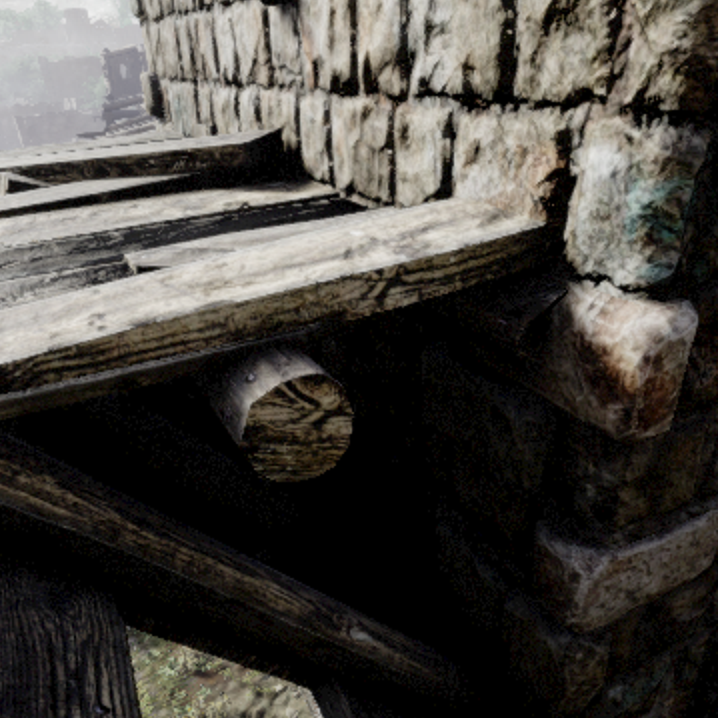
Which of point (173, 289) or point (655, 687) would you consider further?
point (655, 687)

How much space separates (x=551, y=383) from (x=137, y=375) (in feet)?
4.04

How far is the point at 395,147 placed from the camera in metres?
2.69

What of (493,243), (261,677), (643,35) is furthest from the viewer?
(261,677)

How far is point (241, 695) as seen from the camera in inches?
298

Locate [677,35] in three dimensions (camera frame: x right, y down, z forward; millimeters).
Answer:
(702, -697, 1524)

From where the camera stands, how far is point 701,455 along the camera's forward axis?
2112 mm

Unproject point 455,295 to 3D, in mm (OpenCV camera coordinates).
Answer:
(333, -204, 2257)

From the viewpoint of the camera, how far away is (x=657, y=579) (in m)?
2.24

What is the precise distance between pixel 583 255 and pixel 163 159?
7.90 feet

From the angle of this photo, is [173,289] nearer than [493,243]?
Yes

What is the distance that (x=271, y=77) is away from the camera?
146 inches

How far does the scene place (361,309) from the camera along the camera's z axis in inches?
70.1

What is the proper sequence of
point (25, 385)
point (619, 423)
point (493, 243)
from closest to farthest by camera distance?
point (25, 385)
point (619, 423)
point (493, 243)

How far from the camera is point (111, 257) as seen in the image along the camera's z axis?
2.45m

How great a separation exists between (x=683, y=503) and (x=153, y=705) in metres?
7.45

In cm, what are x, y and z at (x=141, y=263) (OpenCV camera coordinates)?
(-74, -31, 226)

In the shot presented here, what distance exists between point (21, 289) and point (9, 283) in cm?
10

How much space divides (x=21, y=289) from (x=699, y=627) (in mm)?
2970

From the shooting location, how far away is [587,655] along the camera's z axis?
88.2 inches

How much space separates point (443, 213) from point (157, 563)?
1421 mm

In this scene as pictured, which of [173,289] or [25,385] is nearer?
[25,385]

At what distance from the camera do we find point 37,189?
142 inches
